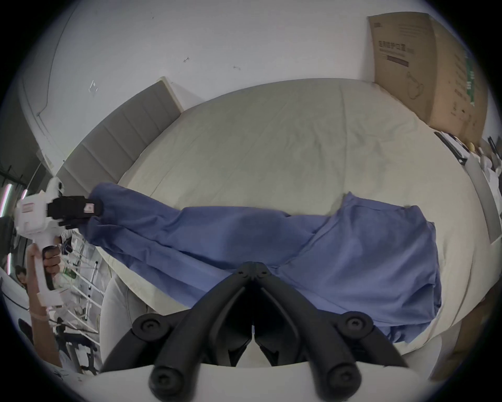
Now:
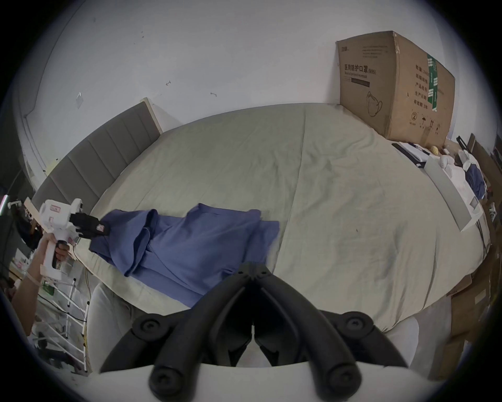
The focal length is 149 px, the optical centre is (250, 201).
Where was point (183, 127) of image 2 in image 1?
[205, 104]
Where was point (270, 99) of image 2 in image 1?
[300, 73]
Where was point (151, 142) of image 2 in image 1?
[171, 121]
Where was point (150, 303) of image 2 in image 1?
[166, 305]
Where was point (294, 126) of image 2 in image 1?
[331, 101]
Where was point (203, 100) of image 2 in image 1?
[225, 75]
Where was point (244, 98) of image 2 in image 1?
[270, 72]
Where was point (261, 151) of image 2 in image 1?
[297, 126]
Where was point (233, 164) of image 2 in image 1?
[265, 140]
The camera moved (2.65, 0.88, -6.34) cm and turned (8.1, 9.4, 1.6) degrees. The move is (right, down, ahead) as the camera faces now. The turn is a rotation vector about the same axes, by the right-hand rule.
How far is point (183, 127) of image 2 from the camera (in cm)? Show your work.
In image 1: (205, 104)
Lens distortion: too large to triangulate
Depth ≈ 98.1 cm
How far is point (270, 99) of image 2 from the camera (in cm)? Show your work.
In image 1: (300, 73)
Lens distortion: too large to triangulate
Depth ≈ 89.0 cm
